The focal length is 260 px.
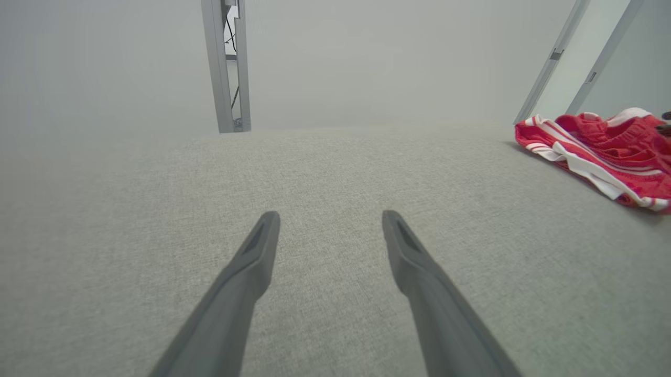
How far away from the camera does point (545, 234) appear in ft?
0.686

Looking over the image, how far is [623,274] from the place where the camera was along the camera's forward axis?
0.614 feet

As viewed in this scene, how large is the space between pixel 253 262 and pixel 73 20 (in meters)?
0.576

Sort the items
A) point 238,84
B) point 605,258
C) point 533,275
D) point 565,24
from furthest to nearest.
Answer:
point 565,24 → point 238,84 → point 605,258 → point 533,275

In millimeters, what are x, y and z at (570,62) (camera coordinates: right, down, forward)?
(831, -485, 874)

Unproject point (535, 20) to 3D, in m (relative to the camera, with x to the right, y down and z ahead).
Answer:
(0.589, -0.528, 0.731)

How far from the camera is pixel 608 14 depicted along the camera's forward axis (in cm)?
78.0

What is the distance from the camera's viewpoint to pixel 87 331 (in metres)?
0.108

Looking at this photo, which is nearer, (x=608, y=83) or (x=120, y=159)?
(x=120, y=159)

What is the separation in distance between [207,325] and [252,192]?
0.154m

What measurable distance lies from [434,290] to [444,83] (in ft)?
2.695

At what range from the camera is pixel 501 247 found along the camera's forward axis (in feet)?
0.617

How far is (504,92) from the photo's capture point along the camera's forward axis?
861mm

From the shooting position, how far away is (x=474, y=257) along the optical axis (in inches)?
6.94

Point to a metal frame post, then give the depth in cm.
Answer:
[226, 63], 50.9 cm

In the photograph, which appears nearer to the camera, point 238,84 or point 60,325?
point 60,325

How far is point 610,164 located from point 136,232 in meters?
0.480

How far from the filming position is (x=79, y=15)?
373 millimetres
